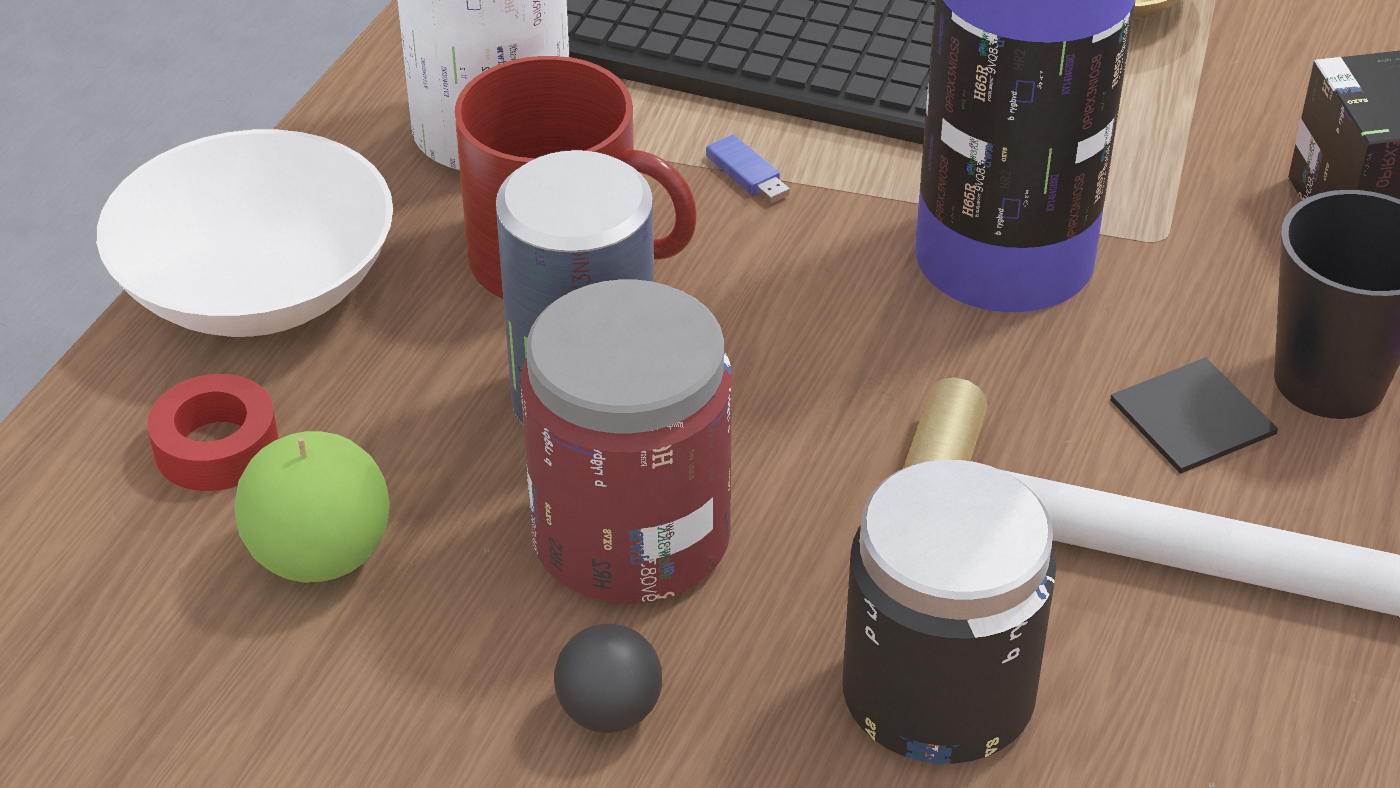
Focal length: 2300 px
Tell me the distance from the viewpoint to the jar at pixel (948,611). 840 mm
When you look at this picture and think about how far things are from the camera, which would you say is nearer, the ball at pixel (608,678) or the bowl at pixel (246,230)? the ball
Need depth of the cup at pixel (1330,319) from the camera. 998 mm
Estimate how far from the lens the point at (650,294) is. 933 mm
